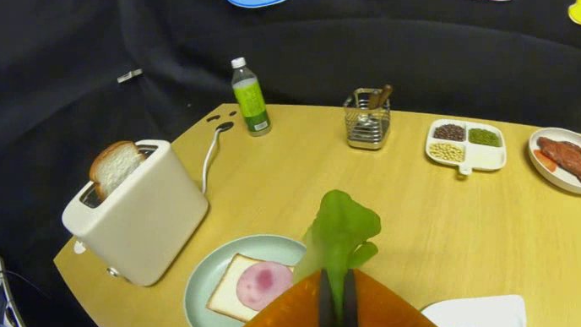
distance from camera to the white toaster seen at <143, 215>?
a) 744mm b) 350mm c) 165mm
b
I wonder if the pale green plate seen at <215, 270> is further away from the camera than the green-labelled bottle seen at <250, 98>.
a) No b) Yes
a
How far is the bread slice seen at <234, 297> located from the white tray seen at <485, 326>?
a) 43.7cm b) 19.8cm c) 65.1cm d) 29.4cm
d
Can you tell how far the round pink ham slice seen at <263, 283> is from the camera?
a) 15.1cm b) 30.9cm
b
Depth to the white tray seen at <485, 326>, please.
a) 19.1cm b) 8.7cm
a
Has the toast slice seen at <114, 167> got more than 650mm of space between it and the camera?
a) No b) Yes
a
